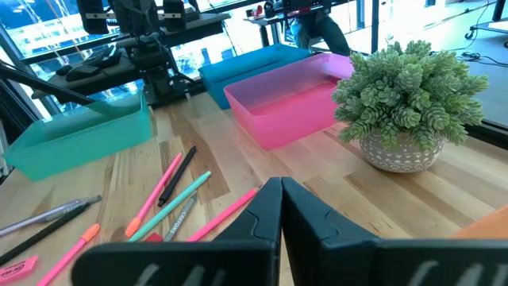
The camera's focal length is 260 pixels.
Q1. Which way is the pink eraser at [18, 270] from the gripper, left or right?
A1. Left.

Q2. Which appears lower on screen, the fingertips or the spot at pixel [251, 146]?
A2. The fingertips.

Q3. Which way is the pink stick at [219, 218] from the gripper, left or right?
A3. Left.

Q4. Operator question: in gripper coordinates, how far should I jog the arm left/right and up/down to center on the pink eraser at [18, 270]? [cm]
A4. 29.5 centimetres to the left, 19.1 centimetres down.

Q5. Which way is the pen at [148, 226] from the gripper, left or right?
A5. Left.

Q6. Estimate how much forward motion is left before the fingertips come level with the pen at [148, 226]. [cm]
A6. 16.7 centimetres.

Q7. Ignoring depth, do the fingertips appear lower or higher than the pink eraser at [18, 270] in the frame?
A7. Higher.

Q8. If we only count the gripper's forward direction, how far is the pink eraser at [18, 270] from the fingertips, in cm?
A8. 13.3 centimetres.

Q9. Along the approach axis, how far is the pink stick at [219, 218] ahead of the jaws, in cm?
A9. 16.4 centimetres.

